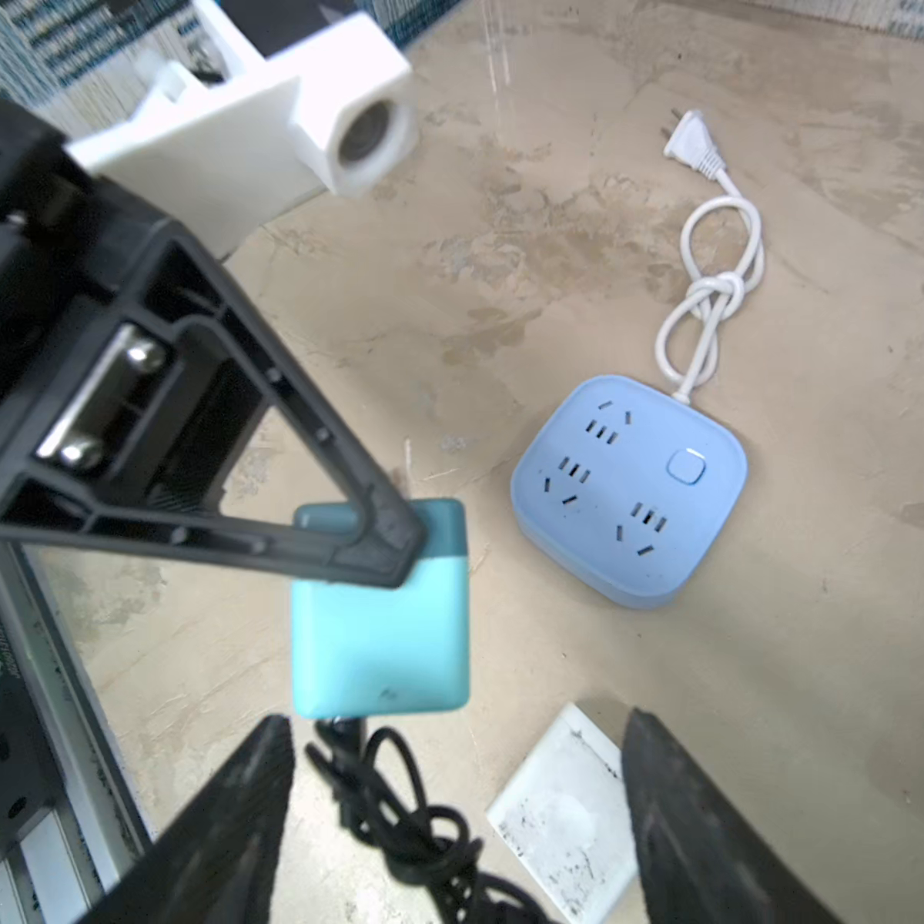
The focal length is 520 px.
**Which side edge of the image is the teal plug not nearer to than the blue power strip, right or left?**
right

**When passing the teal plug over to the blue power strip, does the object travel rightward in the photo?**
yes

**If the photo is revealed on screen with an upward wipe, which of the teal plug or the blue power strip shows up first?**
the teal plug

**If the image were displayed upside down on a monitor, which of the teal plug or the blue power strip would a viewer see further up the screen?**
the teal plug

